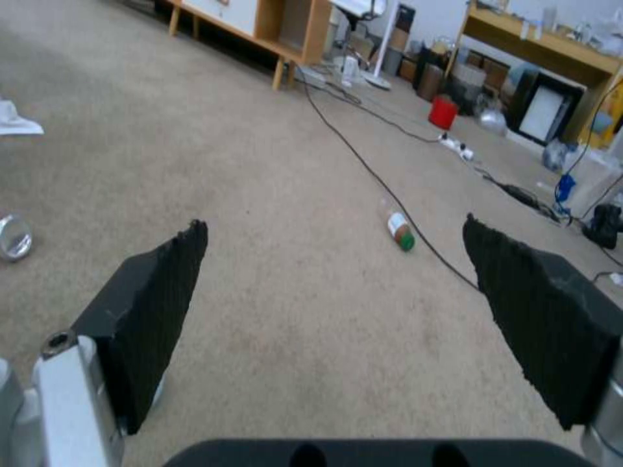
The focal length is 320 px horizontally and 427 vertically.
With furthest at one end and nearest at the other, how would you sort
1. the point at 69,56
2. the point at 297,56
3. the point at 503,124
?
the point at 503,124, the point at 297,56, the point at 69,56

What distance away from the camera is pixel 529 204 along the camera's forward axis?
1.63 meters

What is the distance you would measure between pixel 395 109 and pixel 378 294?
5.982 ft

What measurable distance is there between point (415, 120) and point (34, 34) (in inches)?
82.35

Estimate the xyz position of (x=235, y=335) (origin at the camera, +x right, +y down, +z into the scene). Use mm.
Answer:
(-127, 131, 526)

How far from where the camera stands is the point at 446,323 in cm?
72.5

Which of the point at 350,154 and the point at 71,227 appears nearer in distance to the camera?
the point at 71,227

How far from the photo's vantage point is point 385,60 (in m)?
3.65

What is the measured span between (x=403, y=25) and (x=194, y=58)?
2696mm

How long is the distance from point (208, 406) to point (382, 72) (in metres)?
3.67

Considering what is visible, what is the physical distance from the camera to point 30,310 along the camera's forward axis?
444 millimetres

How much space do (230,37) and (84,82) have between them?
4.244 ft

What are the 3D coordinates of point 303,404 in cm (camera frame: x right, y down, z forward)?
(-1.3, 19.8, 47.7)

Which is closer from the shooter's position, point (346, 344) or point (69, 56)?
point (346, 344)

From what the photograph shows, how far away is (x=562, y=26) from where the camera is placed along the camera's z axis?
312.6 centimetres

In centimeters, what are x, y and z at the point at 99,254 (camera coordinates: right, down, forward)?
(-37.7, 3.1, 55.4)

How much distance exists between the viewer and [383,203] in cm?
108.6

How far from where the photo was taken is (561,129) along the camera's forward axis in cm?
307.6

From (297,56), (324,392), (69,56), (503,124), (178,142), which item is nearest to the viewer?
(324,392)

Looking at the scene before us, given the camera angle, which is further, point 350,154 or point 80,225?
point 350,154

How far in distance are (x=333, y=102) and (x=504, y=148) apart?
166.7cm

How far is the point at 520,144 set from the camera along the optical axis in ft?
9.94

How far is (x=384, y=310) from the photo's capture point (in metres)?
0.69
